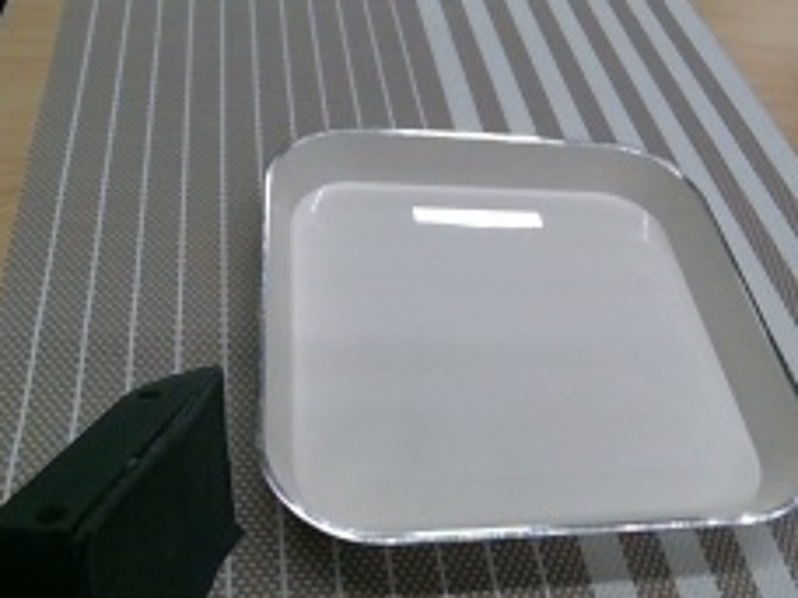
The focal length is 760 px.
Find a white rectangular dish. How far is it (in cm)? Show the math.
Location: (523, 382)
Edges: (264, 339), (768, 339)
Span in the image = 768 - 264 = 504 px
Real span ≈ 15.4 cm
Depth = focal length * real span / span in the image = 760 * 15.4 / 504 = 23.2 cm
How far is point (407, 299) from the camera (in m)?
0.239
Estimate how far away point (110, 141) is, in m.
0.262
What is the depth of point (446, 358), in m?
0.228
